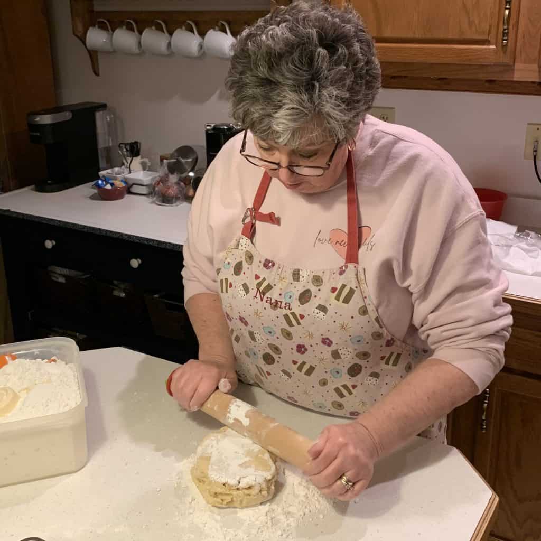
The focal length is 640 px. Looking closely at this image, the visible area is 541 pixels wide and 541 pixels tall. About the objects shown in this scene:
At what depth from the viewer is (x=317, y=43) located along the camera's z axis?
2.93ft

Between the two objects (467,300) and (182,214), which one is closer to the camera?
(467,300)

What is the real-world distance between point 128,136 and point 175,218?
2.62 ft

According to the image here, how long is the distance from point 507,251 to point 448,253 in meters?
0.93

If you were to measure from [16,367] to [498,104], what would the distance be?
1.68 metres

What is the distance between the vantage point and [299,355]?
1.13 meters

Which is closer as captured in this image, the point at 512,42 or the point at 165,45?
the point at 512,42

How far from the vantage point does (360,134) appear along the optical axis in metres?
1.10

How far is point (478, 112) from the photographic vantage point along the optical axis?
210 cm

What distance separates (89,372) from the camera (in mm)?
1263

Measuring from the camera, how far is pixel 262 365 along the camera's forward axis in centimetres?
119

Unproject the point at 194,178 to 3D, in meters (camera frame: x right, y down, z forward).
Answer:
(-0.29, -0.35, 2.41)

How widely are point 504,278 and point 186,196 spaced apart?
5.06 ft

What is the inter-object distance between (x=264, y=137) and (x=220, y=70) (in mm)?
1660

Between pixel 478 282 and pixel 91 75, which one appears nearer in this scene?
pixel 478 282

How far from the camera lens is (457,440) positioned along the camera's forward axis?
190 cm

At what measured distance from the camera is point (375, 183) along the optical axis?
3.47 feet

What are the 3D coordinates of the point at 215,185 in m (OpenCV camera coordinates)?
(-0.11, -0.16, 1.22)

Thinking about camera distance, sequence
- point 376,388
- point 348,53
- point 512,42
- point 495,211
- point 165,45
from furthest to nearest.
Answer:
point 165,45 > point 495,211 > point 512,42 > point 376,388 > point 348,53

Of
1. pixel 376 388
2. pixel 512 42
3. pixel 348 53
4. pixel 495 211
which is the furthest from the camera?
pixel 495 211

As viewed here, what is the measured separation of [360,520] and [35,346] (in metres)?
0.66

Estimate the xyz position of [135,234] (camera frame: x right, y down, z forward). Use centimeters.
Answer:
(-44, -12, 208)

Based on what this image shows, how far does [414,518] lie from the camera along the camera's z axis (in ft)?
2.97
